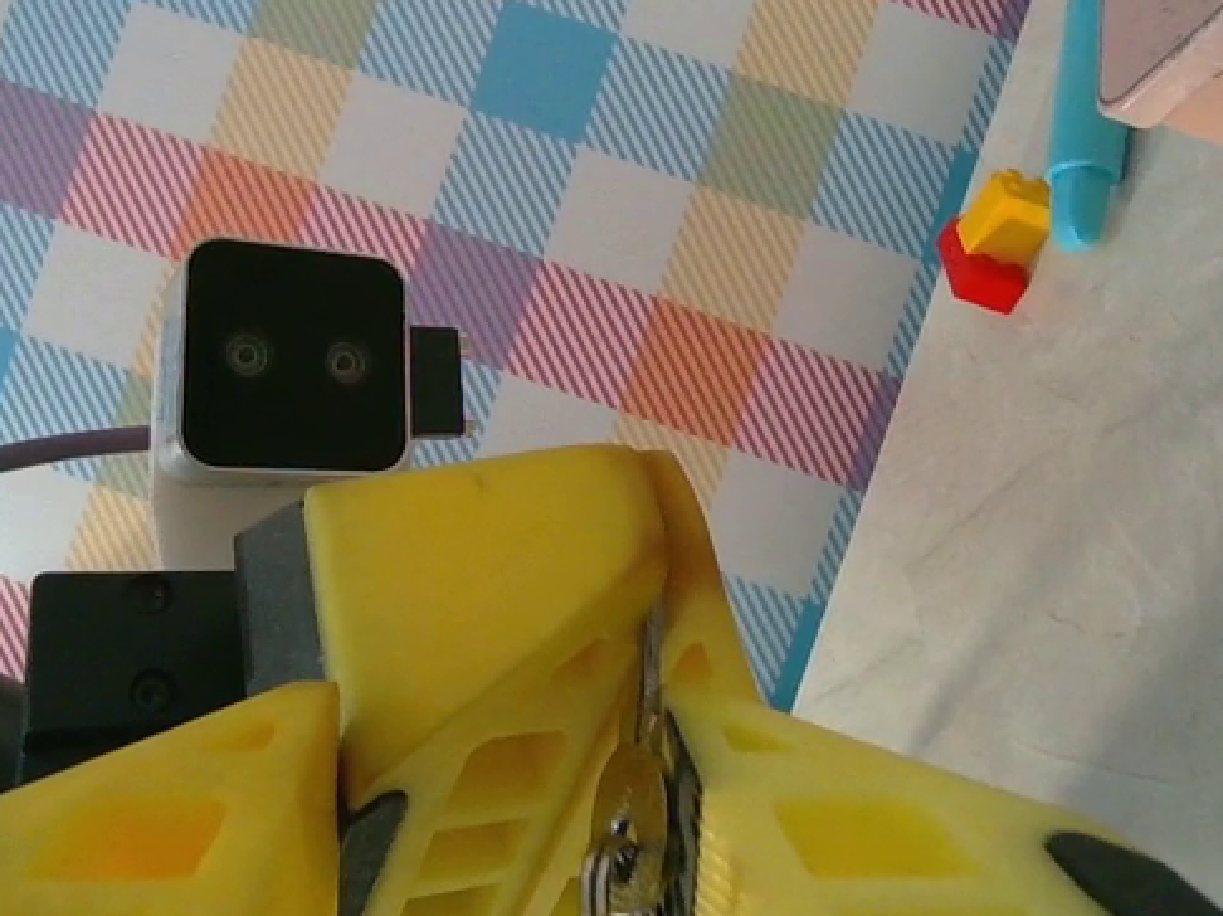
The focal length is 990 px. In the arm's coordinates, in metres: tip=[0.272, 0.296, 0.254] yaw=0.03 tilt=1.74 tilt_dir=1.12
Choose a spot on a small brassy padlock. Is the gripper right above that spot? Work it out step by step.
Small brassy padlock: at (627, 804)
Going straight down, the gripper lands at: (499, 736)
Offset right in the image ≈ -0.002 m
Offset up in the image ≈ 0.002 m
Image right, in the arm's axes = (cos(yaw), sin(yaw)) = (cos(0.03), sin(0.03)) = (1.000, 0.030)
Image up, in the arm's axes = (-sin(yaw), cos(yaw)) = (-0.030, 1.000)
Move = offset right × image right + offset up × image up = -0.002 × (1.000, 0.030) + 0.002 × (-0.030, 1.000) = (-0.002, 0.002) m
Target = tip + move = (0.272, 0.296) + (-0.002, 0.002) = (0.270, 0.298) m
Distance to move = √((-0.002)² + 0.002²) = 0.003 m
Lined up (within 0.02 m)? 0.003 < 0.02, so yes
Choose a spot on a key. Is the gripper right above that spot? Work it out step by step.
Key: at (647, 653)
Going straight down, the gripper lands at: (499, 736)
Offset right in the image ≈ 0.012 m
Offset up in the image ≈ 0.001 m
Image right, in the arm's axes = (cos(yaw), sin(yaw)) = (cos(0.03), sin(0.03)) = (1.000, 0.030)
Image up, in the arm's axes = (-sin(yaw), cos(yaw)) = (-0.030, 1.000)
Move = offset right × image right + offset up × image up = 0.012 × (1.000, 0.030) + 0.001 × (-0.030, 1.000) = (0.012, 0.001) m
Target = tip + move = (0.272, 0.296) + (0.012, 0.001) = (0.284, 0.297) m
Distance to move = √(0.012² + 0.001²) = 0.012 m
Lined up (within 0.02 m)? 0.012 < 0.02, so yes
